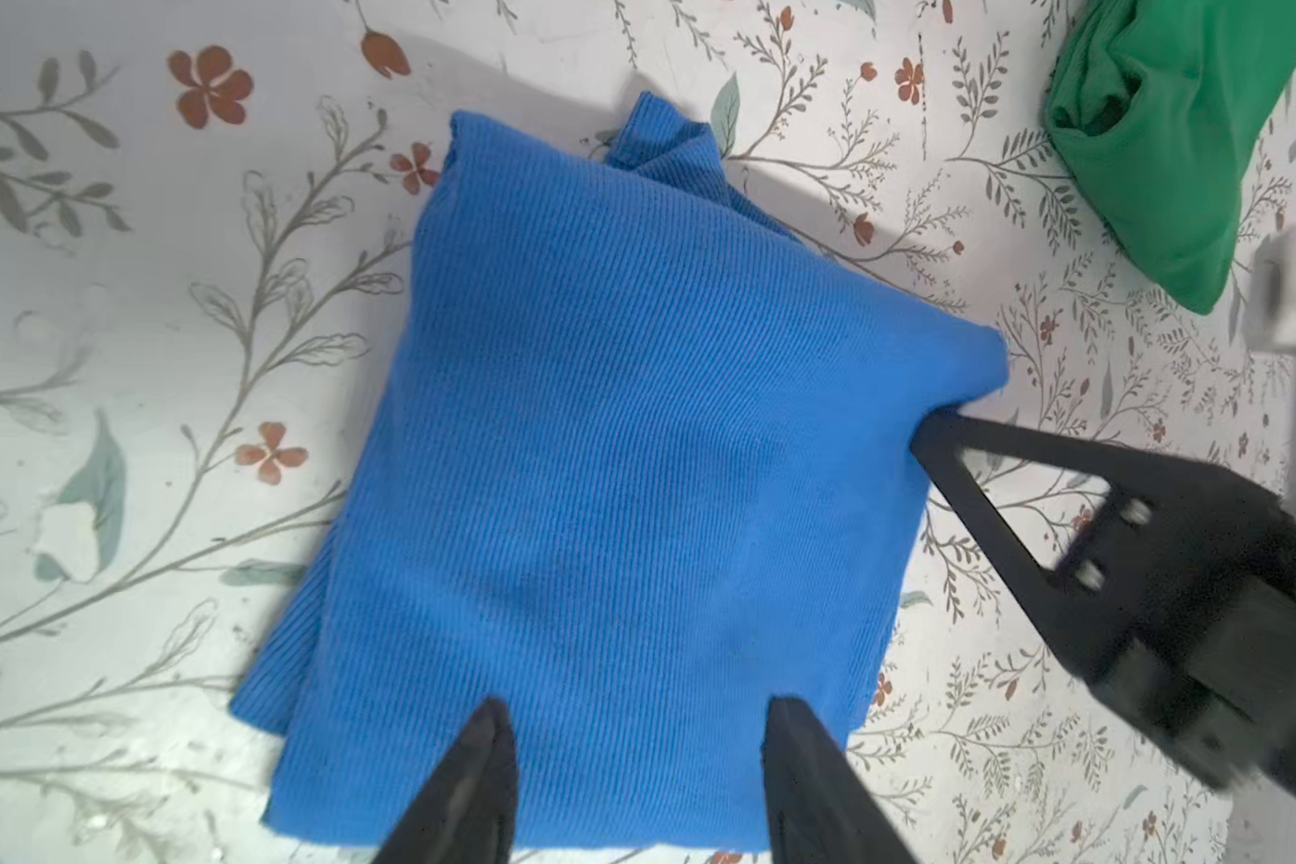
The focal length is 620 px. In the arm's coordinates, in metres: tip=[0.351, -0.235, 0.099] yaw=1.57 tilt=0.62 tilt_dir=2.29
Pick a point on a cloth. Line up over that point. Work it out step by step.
Cloth: pixel (622, 540)
Where the gripper would land: (512, 581)
Error right in the image: about 0.028 m
Error up in the image: about 0.007 m
Image right, in the arm's axes = (cos(yaw), sin(yaw)) = (cos(1.57), sin(1.57)) = (0.001, 1.000)
Image up, in the arm's axes = (-sin(yaw), cos(yaw)) = (-1.000, 0.001)
Move = error right * image right + error up * image up = 0.028 * (0.001, 1.000) + 0.007 * (-1.000, 0.001) = (-0.007, 0.028) m
Goal = tip + move = (0.351, -0.235) + (-0.007, 0.028) = (0.344, -0.207) m
Length of the move = sqrt((-0.007)^2 + 0.028^2) = 0.029 m
Lined up to begin with (within 0.02 m)? 0.029 >= 0.02, so no
